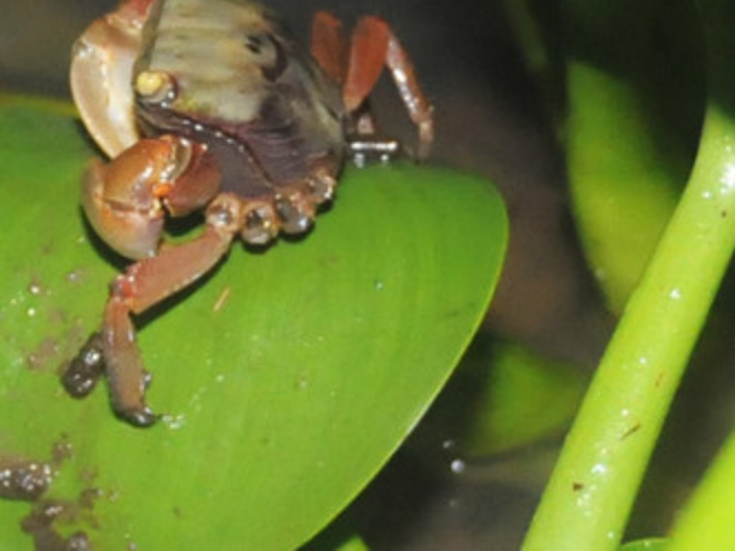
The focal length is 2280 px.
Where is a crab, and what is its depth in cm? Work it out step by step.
Pixel: (213, 142)
Opposite edges: (63, 381), (319, 14)
Apparent span = √((319 − 63)² + (381 − 14)²) = 447 px
Actual span ≈ 5.4 cm
Depth = focal length × actual span ÷ apparent span = 2280 × 5.4 ÷ 447 = 27.5 cm
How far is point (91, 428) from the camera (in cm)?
24.1
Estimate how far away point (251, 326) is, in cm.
24.3
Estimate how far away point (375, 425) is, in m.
0.232
